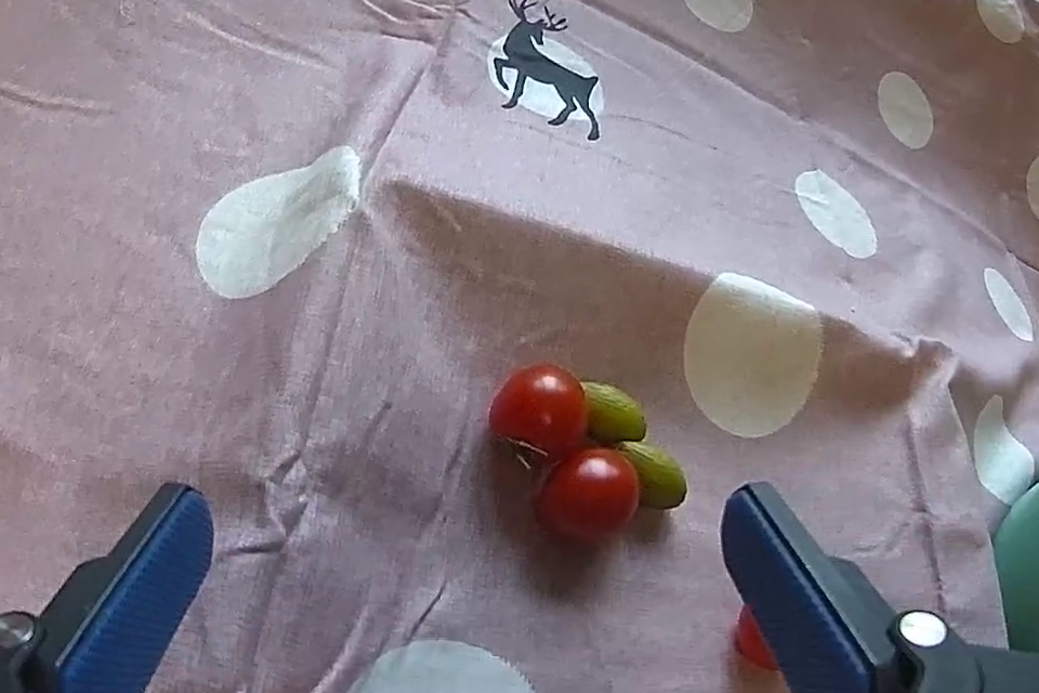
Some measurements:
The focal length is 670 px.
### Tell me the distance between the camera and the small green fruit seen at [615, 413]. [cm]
21.3

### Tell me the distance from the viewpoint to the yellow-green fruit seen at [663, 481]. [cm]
20.5

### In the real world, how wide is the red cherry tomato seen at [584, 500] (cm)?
3.1

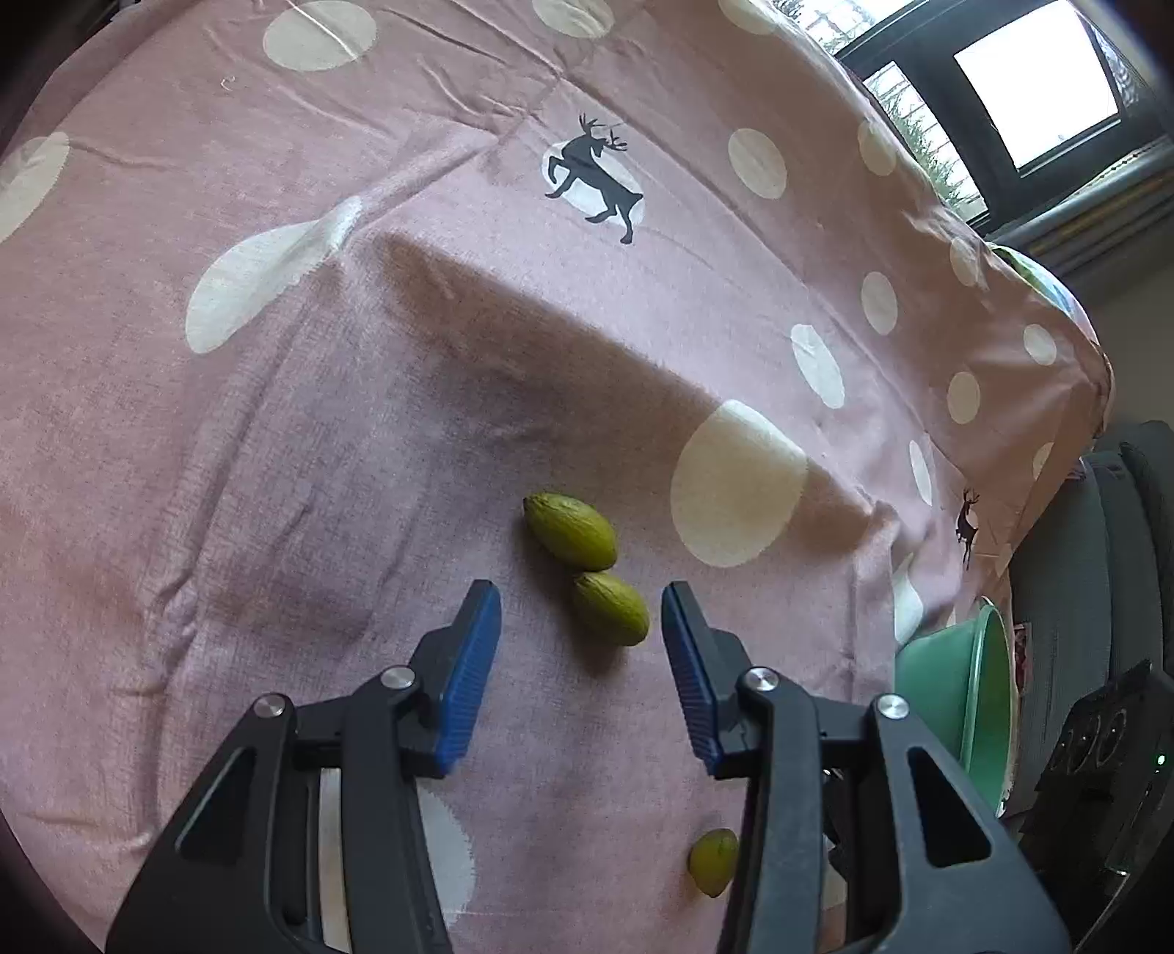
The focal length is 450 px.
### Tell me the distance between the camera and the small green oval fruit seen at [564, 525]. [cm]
12.9

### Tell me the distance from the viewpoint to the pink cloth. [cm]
8.0

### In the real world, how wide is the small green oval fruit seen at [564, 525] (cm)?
1.8

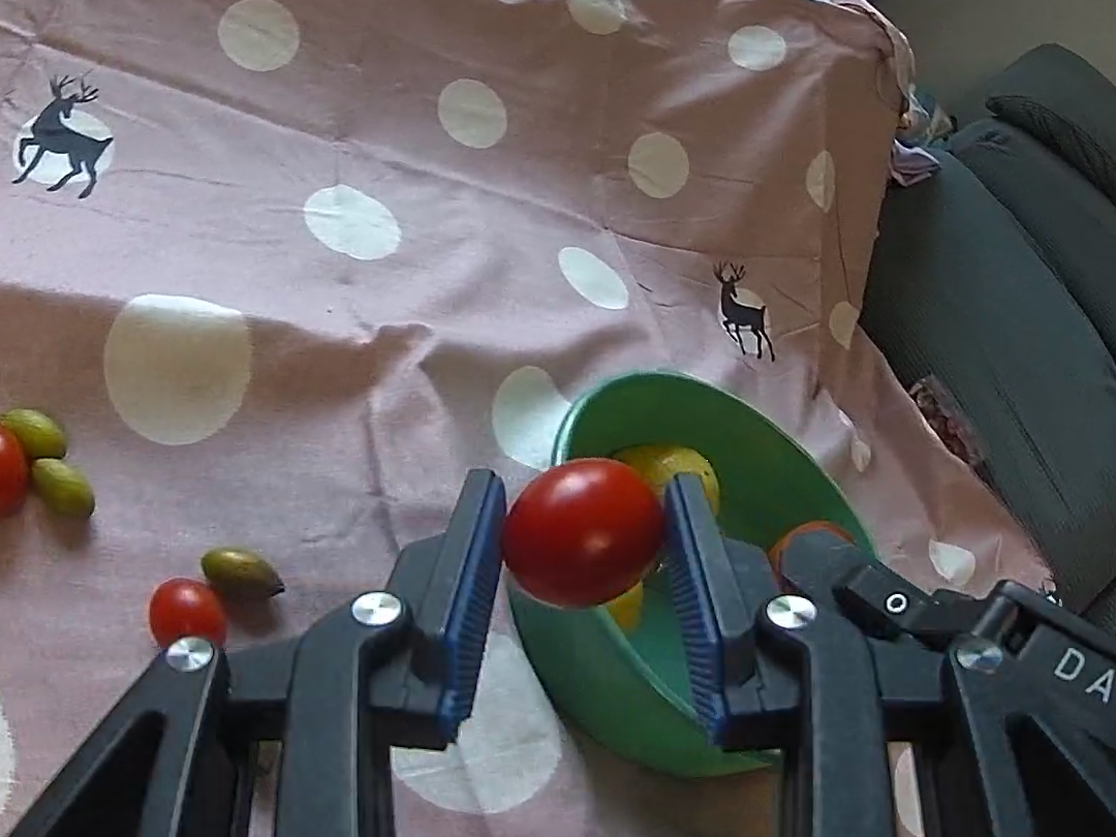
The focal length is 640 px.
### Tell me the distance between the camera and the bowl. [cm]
18.7

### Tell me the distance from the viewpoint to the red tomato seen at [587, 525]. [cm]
11.3

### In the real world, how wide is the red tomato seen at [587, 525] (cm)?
3.1

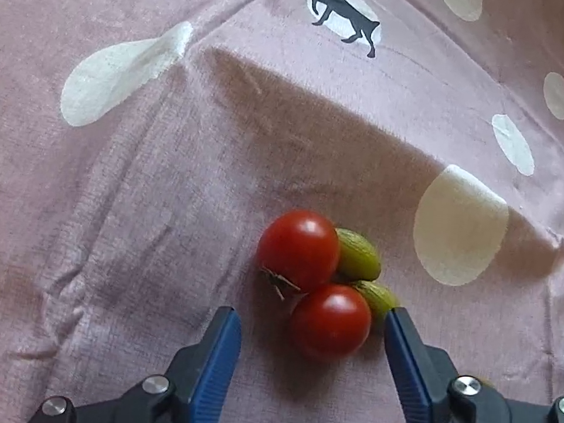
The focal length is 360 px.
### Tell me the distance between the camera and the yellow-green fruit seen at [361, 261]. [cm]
14.8

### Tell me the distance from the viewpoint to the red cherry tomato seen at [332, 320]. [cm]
12.1

